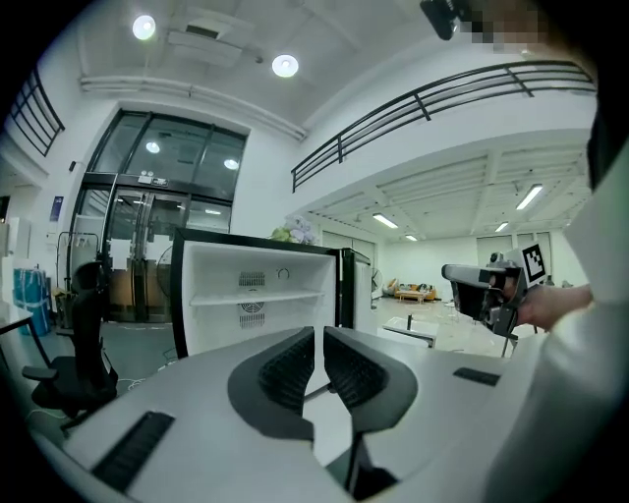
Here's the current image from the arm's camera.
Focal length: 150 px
depth from camera for the spot at pixel x=209, y=130
Tell me briefly. It's 2.61 m away.
Taking 5 m as the threshold, is the spot at pixel x=349, y=176 beyond it from the camera? Return a boolean. false
What's the z-distance of the spot at pixel x=393, y=311 from the camera? Tell me briefly. 4.11 m.
How far away from the viewer does the spot at pixel x=279, y=242 sit? Tell me briefly. Estimated at 0.34 m.
In this image, is the spot at pixel x=209, y=284 over 0.7 m away from the camera? Return a boolean. false
Checking: how far is the spot at pixel x=259, y=153 from my camera right now? Tell me briefly. Around 3.08 m.
how far is it the spot at pixel x=279, y=242 to the spot at pixel x=209, y=284
Tell me briefly. They're about 0.28 m apart.
What's the camera's distance to the spot at pixel x=412, y=245? Tell me briefly. It's roughly 5.56 m from the lens.
